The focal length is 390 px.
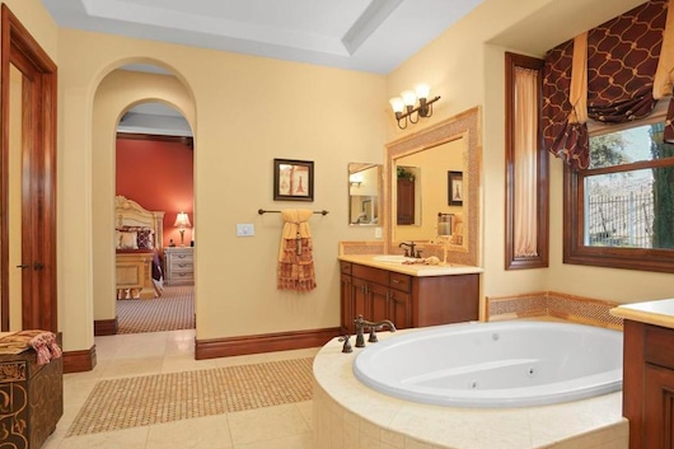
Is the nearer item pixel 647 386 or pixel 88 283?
pixel 647 386

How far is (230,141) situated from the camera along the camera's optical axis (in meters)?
3.61

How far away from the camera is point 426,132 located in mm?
3510

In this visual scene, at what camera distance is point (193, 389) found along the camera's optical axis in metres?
2.81

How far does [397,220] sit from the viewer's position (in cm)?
397

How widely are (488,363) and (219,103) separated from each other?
3.04 metres

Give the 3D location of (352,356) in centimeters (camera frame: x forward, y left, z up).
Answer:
(201, -8, -68)

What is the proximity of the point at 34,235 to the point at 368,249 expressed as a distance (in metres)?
2.86

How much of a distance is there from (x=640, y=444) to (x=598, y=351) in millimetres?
1063

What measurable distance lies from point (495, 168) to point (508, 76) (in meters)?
0.69

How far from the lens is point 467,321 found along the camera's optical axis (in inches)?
112

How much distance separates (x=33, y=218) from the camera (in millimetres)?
3022

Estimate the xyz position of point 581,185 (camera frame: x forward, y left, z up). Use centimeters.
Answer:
(286, -178, 29)

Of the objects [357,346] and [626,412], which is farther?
[357,346]

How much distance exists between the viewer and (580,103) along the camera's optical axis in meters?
2.68

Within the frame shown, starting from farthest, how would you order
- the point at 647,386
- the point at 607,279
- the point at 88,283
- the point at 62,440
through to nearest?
the point at 88,283 > the point at 607,279 > the point at 62,440 > the point at 647,386

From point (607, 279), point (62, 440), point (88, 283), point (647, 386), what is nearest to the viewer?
point (647, 386)

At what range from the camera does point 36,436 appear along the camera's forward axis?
188cm

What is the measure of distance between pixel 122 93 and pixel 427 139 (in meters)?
3.32

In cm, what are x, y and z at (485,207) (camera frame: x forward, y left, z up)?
(287, -108, 12)

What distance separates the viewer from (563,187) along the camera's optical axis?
2.95 meters

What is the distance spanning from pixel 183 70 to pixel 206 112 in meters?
0.40
